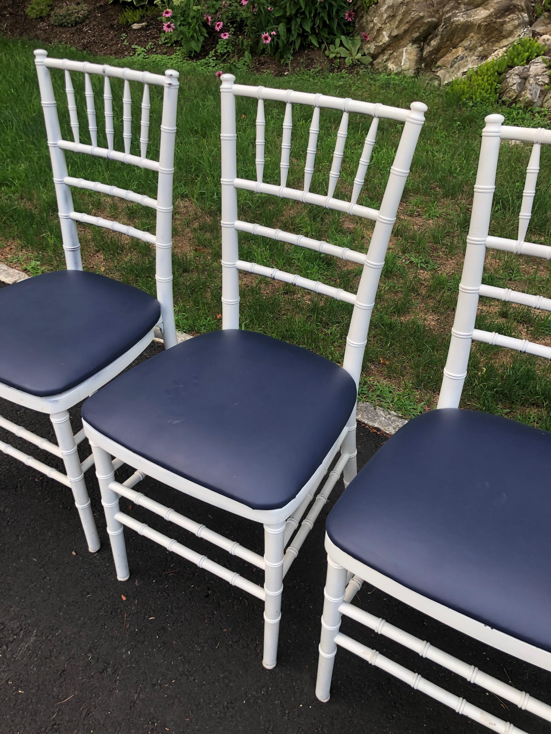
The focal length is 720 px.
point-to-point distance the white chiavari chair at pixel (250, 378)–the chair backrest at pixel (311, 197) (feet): 1
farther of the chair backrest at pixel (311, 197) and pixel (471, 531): chair backrest at pixel (311, 197)
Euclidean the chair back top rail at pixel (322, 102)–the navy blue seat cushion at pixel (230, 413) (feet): 2
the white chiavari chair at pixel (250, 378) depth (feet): 4
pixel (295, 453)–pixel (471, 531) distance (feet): 1
